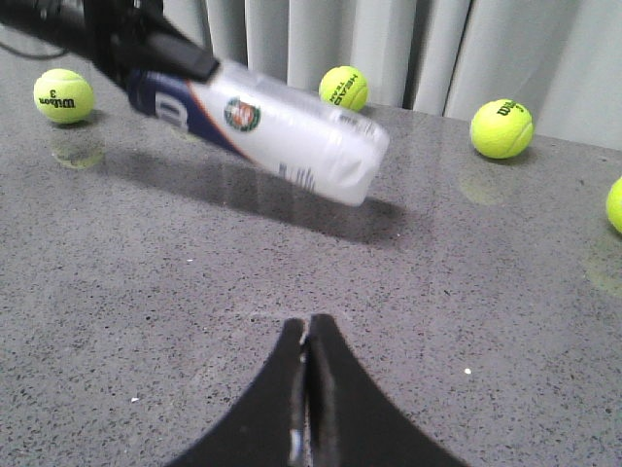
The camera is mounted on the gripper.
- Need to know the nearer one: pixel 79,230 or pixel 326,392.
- From the camera's viewpoint, the closer of pixel 79,230 and pixel 326,392 is pixel 326,392.
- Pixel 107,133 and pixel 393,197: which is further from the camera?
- Between pixel 107,133 and pixel 393,197, the more distant from the lens is pixel 107,133.
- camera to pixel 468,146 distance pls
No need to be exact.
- The scene depth at pixel 468,146 is 600 millimetres.
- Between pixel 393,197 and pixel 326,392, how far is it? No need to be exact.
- The straight-line distance between pixel 326,392 and pixel 393,197 is 427 millimetres.
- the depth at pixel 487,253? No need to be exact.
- From the look of it, pixel 487,253 is 422 millimetres from the camera.
